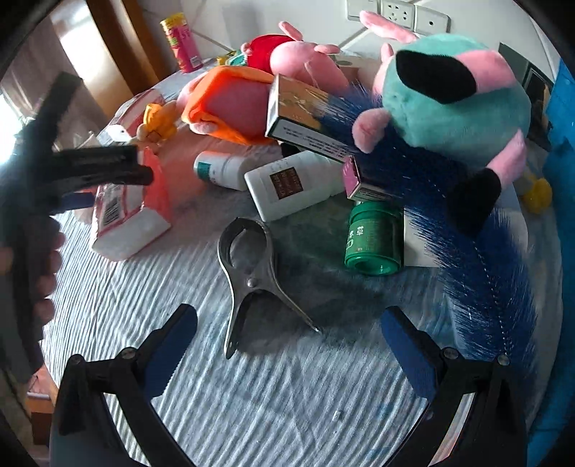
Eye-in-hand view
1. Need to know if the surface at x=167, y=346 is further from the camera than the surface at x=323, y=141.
No.
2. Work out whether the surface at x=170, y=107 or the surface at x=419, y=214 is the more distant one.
The more distant is the surface at x=170, y=107.
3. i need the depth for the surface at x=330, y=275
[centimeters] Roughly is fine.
I'd say 16 cm.
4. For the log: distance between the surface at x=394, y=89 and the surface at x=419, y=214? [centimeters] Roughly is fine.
That's roughly 7 cm.
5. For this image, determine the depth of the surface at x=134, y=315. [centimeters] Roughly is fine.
I'd estimate 17 cm.
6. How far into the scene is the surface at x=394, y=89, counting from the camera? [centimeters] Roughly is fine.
It's about 8 cm away.
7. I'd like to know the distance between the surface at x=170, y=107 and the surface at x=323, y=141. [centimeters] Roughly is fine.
Straight line: 25 cm.
